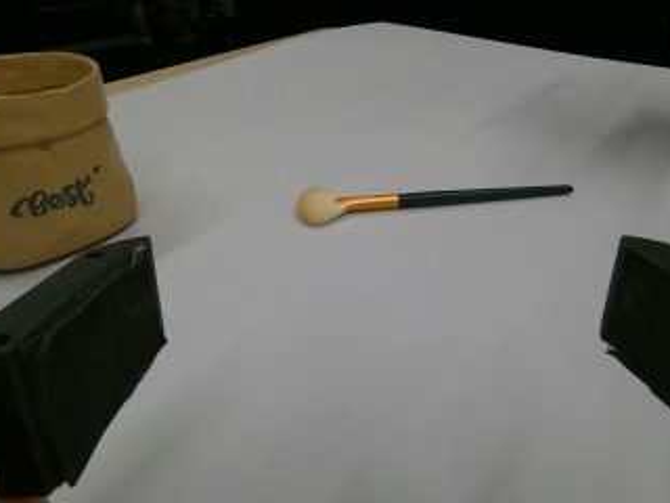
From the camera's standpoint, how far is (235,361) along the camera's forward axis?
0.568ft

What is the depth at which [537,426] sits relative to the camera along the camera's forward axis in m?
0.151

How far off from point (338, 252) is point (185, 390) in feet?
0.321

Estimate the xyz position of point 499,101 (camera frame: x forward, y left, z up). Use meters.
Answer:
(0.405, -0.149, 0.136)

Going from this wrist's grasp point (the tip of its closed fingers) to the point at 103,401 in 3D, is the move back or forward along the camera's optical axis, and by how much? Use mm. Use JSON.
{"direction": "back", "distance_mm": 40}

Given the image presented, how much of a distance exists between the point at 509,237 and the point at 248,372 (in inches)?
5.98

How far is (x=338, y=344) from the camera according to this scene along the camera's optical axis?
180 millimetres

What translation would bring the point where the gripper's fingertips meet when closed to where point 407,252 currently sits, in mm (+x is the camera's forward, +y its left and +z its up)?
(116, -23, 2)

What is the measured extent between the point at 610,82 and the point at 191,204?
437 millimetres

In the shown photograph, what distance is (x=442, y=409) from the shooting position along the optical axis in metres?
0.156

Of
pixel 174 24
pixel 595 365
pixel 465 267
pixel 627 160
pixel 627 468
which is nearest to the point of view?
pixel 627 468

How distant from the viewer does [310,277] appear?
212 millimetres

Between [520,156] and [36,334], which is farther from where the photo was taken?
[520,156]

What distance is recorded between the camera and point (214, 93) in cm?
41.0

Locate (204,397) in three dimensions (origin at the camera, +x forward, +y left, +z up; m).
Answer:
(0.160, 0.046, -0.051)

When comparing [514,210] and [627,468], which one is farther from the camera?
[514,210]

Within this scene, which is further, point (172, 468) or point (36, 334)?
point (172, 468)

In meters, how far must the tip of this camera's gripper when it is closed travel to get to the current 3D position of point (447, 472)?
0.075

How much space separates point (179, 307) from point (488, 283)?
139 millimetres

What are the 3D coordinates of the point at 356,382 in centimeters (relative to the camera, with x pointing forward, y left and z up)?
(16.6, -0.8, -4.8)

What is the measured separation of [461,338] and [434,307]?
0.065ft

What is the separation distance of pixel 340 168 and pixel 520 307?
151 mm

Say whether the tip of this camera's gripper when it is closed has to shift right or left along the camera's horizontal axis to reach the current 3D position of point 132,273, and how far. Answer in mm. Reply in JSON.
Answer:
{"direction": "left", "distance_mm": 49}

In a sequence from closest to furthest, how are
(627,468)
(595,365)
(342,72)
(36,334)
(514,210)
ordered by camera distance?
(36,334)
(627,468)
(595,365)
(514,210)
(342,72)

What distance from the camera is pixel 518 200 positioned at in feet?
0.885

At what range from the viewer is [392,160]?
310 mm

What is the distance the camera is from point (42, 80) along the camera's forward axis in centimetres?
23.0
